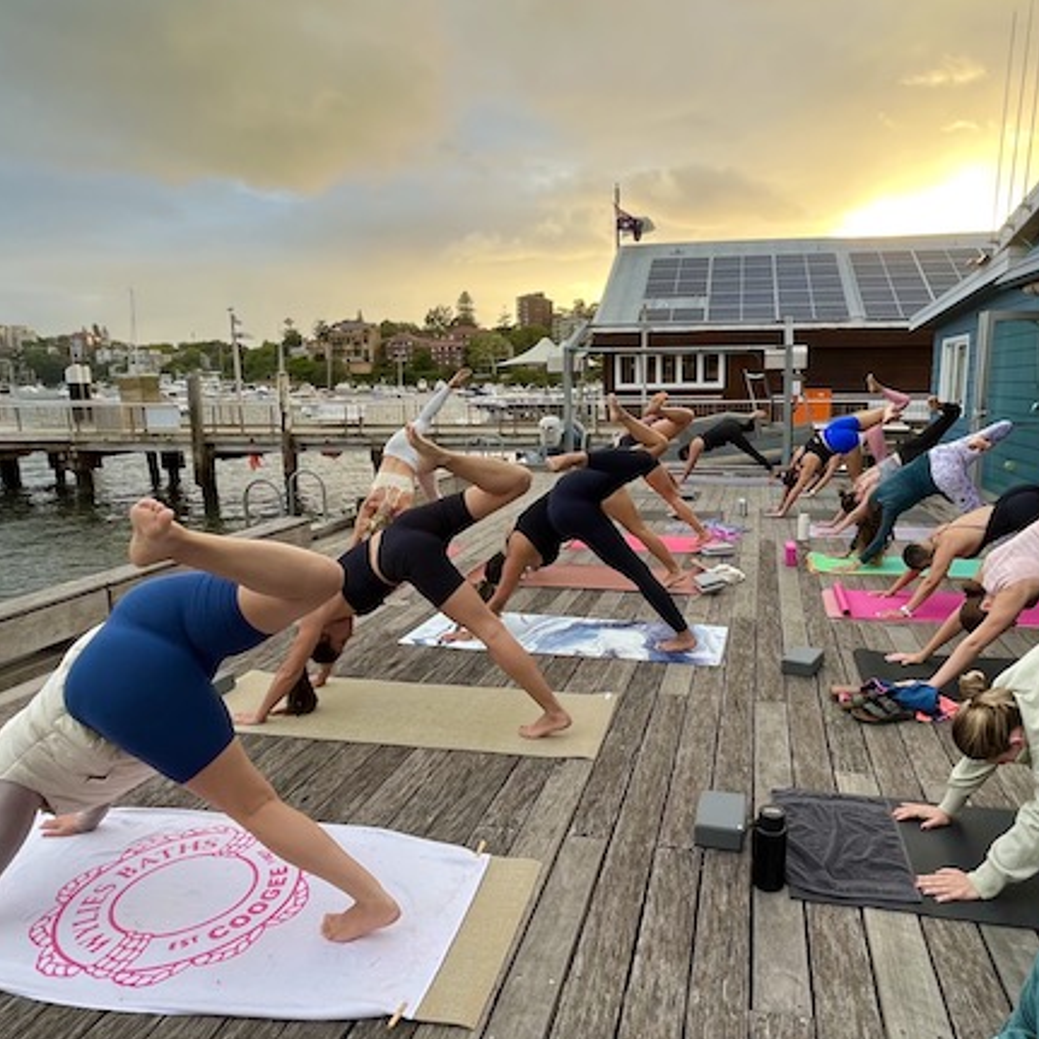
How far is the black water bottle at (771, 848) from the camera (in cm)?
226.0
